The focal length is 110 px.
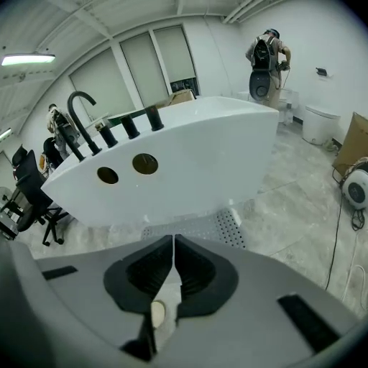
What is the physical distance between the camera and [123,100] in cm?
234.1

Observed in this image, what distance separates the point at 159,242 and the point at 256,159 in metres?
0.545

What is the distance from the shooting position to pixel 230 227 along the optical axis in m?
0.594

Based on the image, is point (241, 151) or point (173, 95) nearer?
point (241, 151)

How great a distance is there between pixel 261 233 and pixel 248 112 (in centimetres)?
62.2

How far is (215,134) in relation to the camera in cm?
36.5

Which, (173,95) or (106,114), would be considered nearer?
(173,95)

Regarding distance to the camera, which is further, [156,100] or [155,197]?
[156,100]

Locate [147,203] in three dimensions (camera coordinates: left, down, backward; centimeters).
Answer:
(20.9, 11.5, -60.1)

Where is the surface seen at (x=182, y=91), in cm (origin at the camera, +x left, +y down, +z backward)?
(-0.3, -147.2, -143.3)

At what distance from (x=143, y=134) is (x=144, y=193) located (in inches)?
11.96

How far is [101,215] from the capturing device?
25.90 inches

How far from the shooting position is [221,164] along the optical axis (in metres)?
0.461

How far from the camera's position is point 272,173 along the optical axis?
80.6cm

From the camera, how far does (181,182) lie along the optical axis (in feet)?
1.674

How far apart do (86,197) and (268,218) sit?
1147 millimetres

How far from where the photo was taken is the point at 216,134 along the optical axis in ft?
1.206
